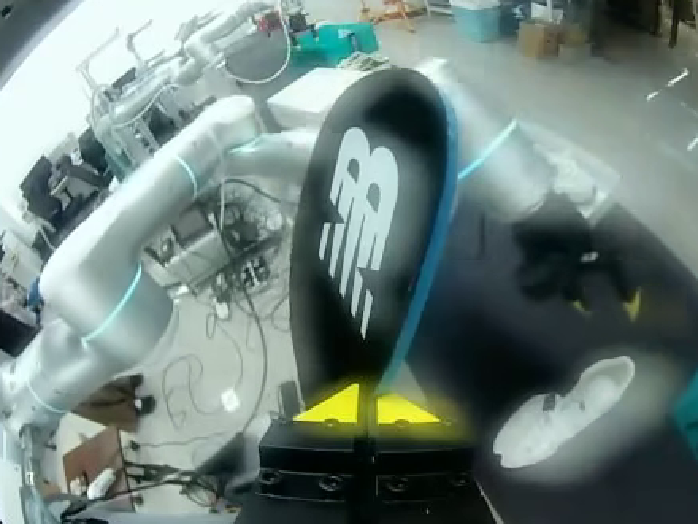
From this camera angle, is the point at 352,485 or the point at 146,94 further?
the point at 146,94

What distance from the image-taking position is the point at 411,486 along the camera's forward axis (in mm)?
67

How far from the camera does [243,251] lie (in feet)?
6.695

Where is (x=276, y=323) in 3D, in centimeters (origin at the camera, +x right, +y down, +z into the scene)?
(-39.2, 32.8, 176.4)

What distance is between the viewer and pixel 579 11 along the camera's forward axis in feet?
6.716

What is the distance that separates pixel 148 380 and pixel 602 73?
4.602 meters

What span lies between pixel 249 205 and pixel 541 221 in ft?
7.172

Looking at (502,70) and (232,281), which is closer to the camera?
(232,281)

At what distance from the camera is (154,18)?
7.437 ft

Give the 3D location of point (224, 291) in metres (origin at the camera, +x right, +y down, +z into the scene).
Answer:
(-0.781, 0.181, 1.995)

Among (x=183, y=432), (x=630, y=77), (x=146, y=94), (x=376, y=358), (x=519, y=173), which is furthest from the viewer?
(x=630, y=77)

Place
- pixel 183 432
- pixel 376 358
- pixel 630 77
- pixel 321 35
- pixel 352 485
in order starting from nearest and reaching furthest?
1. pixel 352 485
2. pixel 376 358
3. pixel 183 432
4. pixel 321 35
5. pixel 630 77

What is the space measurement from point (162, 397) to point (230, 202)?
144.1cm

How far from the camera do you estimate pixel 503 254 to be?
0.717 metres

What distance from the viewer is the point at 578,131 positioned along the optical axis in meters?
1.868

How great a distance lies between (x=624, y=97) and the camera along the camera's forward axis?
1.904 m

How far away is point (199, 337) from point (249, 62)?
2.220m

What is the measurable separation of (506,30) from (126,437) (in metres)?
5.245

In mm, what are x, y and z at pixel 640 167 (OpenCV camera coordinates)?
(1910, -639, 1523)

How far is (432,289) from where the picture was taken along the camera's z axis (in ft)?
2.399

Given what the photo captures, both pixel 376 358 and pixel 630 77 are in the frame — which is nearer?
pixel 376 358

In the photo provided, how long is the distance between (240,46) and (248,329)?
9.205ft

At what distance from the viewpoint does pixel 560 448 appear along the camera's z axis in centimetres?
45.3
